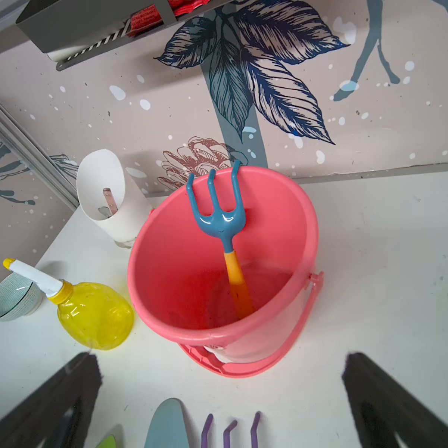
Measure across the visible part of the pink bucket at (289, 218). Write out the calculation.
Physical span ≈ 19.4 cm
Edge pixels: (176, 342), (292, 181)
Span in pixels = √((292 - 176)² + (342 - 181)²) = 198 px
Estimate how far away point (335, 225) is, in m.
0.442
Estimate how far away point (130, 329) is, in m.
0.443
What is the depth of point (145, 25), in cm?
28.5
